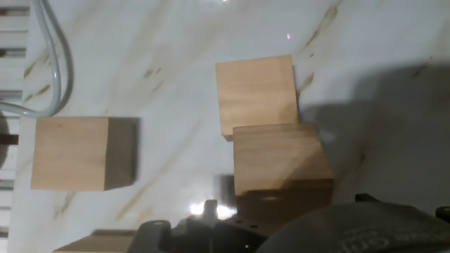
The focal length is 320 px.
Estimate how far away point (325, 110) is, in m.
0.297
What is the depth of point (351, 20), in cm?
30.5
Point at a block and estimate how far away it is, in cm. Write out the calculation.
Position in the image: (83, 161)
Endpoints: (82, 190), (84, 117)
Span in pixels = √((84 − 82)² + (190 − 117)²) = 73 px
Physical span ≈ 5.7 cm
Distance = focal length × physical span / span in pixels = 320 × 5.7 / 73 = 25.0 cm
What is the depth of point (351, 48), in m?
0.302
